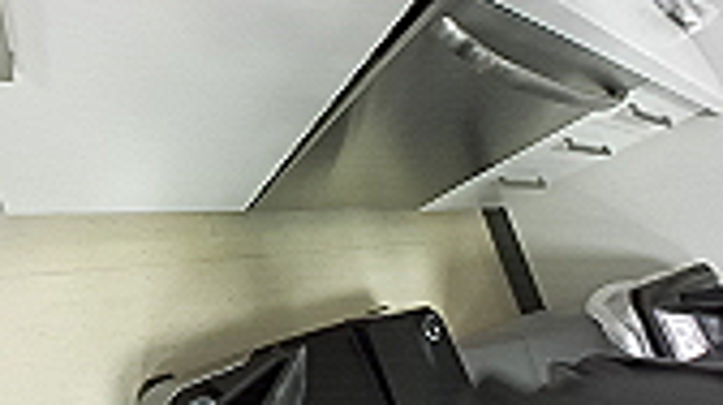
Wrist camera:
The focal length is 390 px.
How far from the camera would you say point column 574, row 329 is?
About 90.7 cm from the camera.
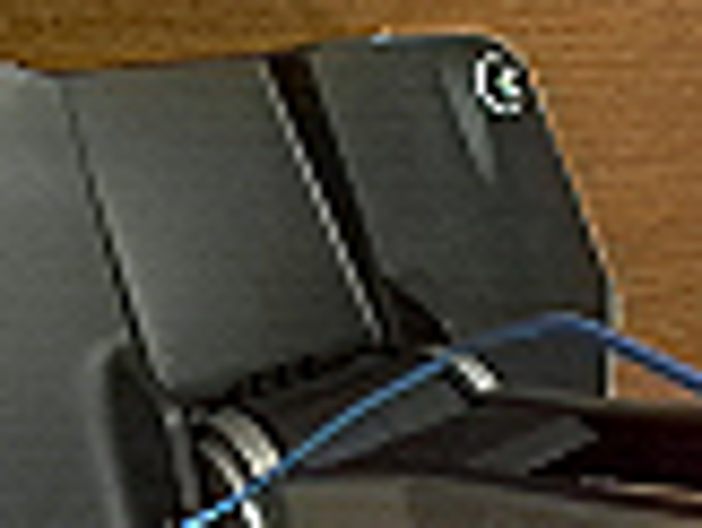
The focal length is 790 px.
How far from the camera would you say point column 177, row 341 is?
About 50.7 cm from the camera.
